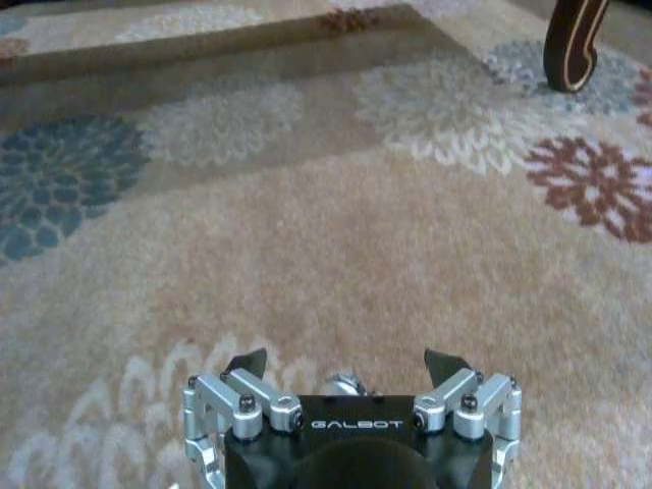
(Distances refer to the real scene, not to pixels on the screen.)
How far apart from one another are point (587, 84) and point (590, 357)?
0.56m

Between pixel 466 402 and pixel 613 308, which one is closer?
pixel 466 402

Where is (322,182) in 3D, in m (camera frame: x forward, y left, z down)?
(0.514, 0.010, -0.078)

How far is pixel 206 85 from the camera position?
76.0cm

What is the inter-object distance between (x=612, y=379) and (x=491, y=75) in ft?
1.87

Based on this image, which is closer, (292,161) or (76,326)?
(76,326)

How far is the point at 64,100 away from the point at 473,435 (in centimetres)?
96.4

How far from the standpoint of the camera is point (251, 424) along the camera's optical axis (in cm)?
12.0

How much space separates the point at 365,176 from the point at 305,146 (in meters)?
0.13

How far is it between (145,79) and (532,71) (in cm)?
90.6

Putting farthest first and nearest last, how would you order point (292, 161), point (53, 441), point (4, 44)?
point (4, 44) > point (292, 161) > point (53, 441)

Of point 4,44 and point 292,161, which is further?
point 4,44

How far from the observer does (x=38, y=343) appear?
1.188 feet

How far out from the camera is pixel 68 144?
2.053 feet

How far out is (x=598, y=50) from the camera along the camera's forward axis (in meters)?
0.78

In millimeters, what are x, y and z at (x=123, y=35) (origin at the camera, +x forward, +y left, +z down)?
(1022, 643, -504)

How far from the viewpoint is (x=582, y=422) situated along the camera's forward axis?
0.29 meters

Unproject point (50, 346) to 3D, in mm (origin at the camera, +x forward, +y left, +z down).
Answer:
(359, 307, 81)

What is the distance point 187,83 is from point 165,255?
1.539ft

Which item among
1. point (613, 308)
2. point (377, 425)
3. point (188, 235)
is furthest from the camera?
point (188, 235)

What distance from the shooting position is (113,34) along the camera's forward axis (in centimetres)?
103.6

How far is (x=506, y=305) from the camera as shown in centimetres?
36.4

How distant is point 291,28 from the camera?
0.98 m
